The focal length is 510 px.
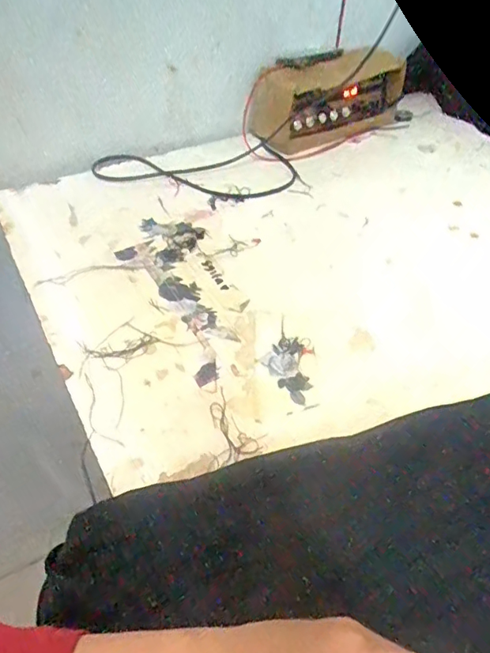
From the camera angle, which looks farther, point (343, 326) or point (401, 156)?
point (401, 156)

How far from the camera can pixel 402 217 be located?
0.512 meters

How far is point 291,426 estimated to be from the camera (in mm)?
338

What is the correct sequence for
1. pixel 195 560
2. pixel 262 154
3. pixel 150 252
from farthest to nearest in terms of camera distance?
pixel 262 154
pixel 150 252
pixel 195 560

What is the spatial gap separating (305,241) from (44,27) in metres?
0.266

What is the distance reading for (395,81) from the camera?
2.058 feet

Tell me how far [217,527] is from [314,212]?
0.329m

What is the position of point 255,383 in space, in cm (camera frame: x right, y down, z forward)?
(0.8, 4.1, 36.4)

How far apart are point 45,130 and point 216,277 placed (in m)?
0.239

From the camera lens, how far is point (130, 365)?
37.4cm

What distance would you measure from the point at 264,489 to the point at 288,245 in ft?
0.805

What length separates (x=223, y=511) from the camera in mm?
303

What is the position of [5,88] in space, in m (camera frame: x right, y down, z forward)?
(-0.178, -0.177, 0.378)

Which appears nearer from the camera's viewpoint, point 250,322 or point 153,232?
point 250,322

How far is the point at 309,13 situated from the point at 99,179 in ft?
1.069

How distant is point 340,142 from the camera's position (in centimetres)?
62.4

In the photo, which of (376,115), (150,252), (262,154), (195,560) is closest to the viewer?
(195,560)

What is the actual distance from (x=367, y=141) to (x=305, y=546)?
1.654 ft

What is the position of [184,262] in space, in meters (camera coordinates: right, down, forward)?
(-0.055, -0.057, 0.460)

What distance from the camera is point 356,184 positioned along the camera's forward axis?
0.560 meters

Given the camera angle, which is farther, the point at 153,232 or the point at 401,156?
the point at 401,156

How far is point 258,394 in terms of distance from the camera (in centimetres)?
35.8

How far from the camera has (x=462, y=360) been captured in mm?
374
